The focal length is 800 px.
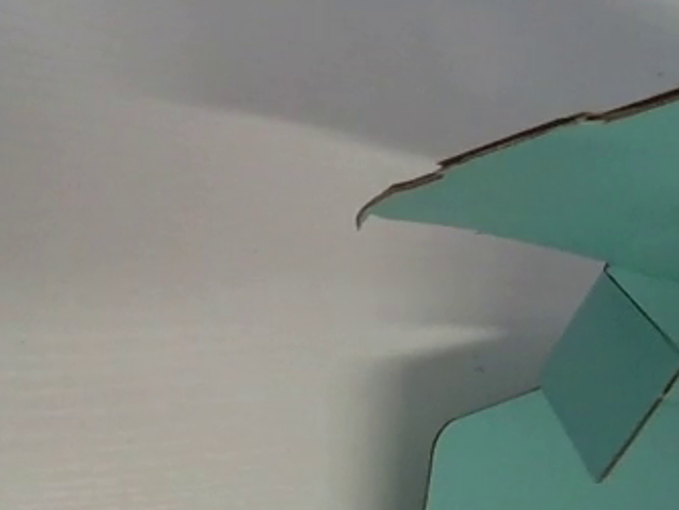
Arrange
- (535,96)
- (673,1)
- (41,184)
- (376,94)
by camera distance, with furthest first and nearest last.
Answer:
(673,1), (535,96), (376,94), (41,184)

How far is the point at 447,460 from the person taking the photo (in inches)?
9.20

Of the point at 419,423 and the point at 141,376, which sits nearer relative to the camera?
the point at 141,376

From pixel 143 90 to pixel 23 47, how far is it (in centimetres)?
3.2

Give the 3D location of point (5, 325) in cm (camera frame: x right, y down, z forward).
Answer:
(-8.0, 1.7, 18.2)

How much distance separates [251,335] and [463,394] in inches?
2.90

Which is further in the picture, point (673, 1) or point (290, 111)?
point (673, 1)

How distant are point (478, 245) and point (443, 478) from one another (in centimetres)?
7.4

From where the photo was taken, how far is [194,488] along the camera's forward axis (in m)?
0.20

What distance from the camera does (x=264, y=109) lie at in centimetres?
22.7

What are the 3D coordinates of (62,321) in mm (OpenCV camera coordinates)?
(-68, 16, 189)

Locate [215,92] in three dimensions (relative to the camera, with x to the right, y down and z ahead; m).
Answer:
(-0.034, -0.044, 0.220)

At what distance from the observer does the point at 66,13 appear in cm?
20.0

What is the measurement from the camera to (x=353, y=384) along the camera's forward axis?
23.1 centimetres

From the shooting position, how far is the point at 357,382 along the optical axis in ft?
0.76

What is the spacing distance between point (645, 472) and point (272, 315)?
0.13m

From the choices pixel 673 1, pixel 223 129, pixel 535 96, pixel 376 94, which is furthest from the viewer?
pixel 673 1

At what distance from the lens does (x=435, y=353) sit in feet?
0.81

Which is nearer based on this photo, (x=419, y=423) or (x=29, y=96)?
(x=29, y=96)

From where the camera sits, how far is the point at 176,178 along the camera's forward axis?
0.690ft

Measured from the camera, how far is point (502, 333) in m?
0.26

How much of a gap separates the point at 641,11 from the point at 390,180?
13.6cm
